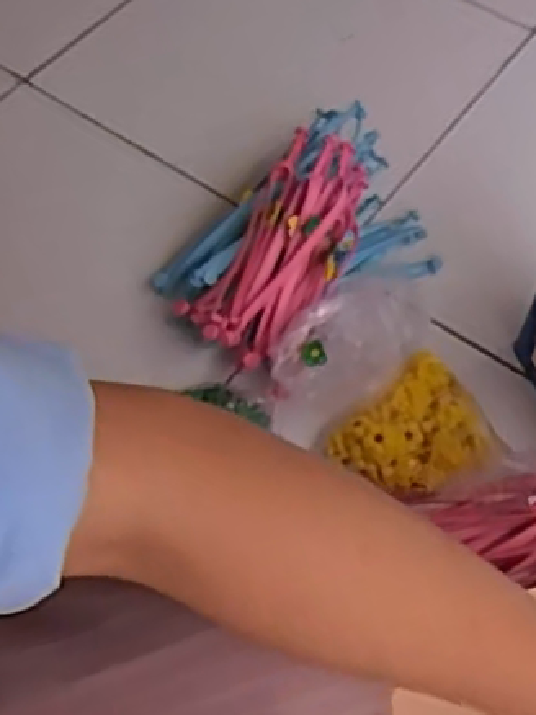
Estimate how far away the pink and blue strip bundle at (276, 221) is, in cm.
81.5
